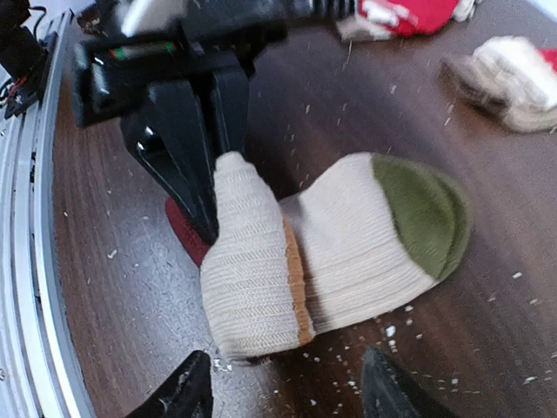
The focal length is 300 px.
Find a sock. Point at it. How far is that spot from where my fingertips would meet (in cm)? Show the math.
Where the fingertips would meet: at (287, 366), depth ≈ 9.2 cm
Sock: at (252, 273), depth ≈ 11.4 cm
Ahead = object depth − fingertip depth = 11.4 − 9.2 = 2.2 cm
Right of the fingertips ≈ -1.3 cm
Down from the fingertips ≈ -2.9 cm
Straight-line distance = √(ahead² + right² + down²) = √(2.2² + (-1.3)² + (-2.9)²) = 3.9 cm
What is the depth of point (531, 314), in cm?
12.7
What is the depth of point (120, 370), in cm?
13.9
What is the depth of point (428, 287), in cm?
14.0
